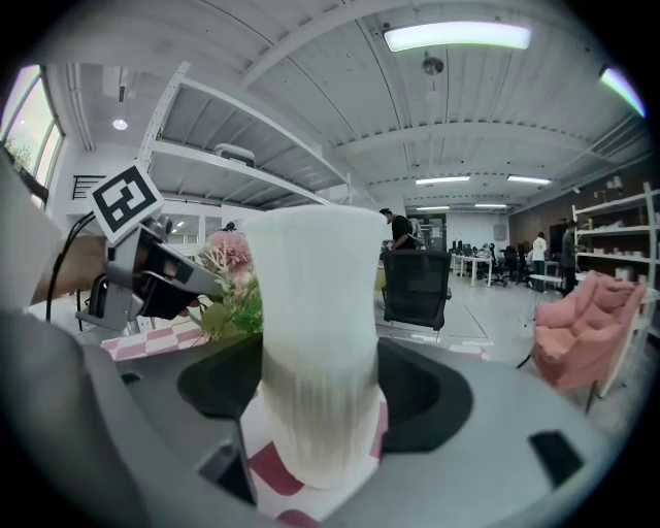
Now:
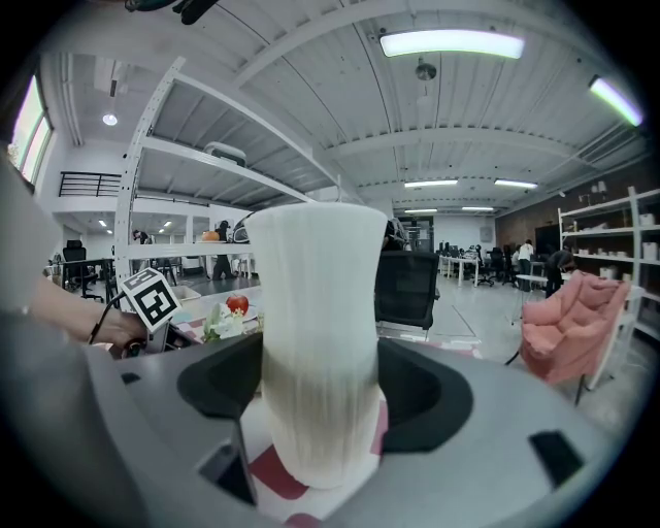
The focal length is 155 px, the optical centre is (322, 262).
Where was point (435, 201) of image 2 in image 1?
[448, 198]
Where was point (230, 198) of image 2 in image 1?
[241, 198]
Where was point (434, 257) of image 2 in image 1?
[446, 256]
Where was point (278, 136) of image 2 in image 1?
[287, 136]
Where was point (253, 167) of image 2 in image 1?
[262, 167]
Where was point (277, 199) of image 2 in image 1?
[287, 198]
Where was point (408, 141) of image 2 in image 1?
[418, 137]
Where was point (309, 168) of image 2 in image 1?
[319, 167]
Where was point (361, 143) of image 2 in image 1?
[370, 141]
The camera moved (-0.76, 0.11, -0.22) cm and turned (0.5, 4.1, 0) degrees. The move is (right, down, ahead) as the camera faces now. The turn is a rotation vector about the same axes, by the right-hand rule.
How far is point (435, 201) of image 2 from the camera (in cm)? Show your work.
In image 1: (448, 198)
Lens distortion: too large to triangulate
Depth ≈ 437.0 cm
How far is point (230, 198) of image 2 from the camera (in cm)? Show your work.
In image 1: (241, 198)
Lens distortion: too large to triangulate
Depth ≈ 112.6 cm
